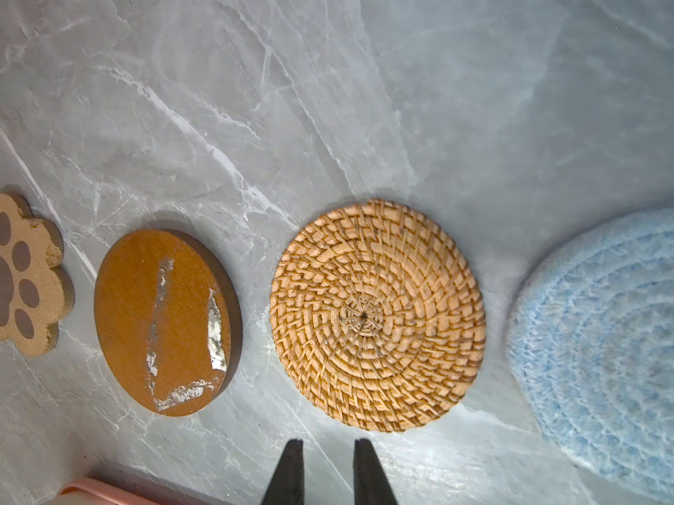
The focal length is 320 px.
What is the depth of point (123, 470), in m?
0.239
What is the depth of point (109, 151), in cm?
20.6
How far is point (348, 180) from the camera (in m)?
0.156
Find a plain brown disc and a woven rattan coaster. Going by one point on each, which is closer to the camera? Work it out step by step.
Plain brown disc: at (163, 283), depth ≈ 18.9 cm
Woven rattan coaster: at (374, 301), depth ≈ 15.4 cm
Comparison: 15.4 < 18.9
Closer to the camera: woven rattan coaster
